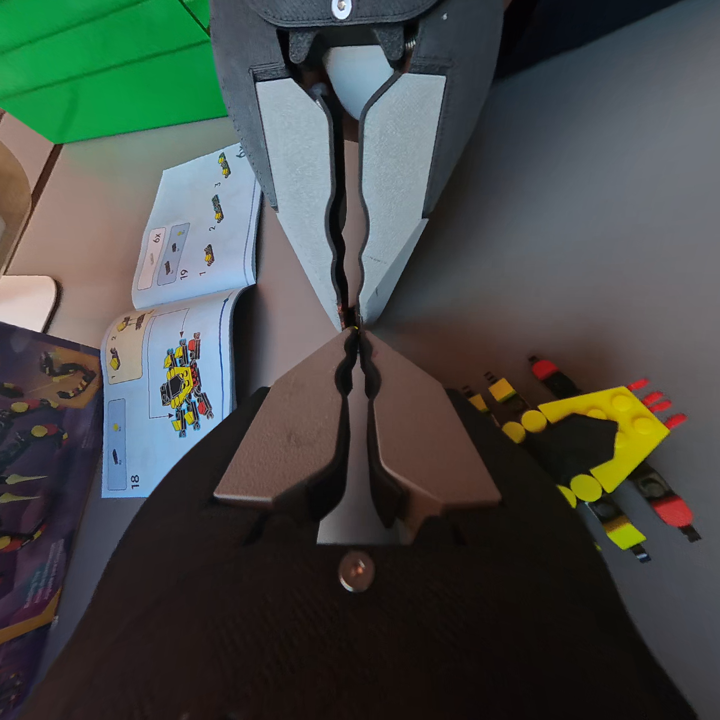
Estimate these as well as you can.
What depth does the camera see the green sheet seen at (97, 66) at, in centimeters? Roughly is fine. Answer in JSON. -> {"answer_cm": 23}
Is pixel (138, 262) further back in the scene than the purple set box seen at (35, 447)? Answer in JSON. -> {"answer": true}
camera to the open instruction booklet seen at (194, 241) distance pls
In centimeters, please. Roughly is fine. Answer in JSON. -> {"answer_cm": 22}
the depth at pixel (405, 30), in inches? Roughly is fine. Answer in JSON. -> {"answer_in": 4}
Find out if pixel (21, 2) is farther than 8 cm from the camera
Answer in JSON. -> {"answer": true}
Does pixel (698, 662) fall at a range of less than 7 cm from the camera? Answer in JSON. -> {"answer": false}
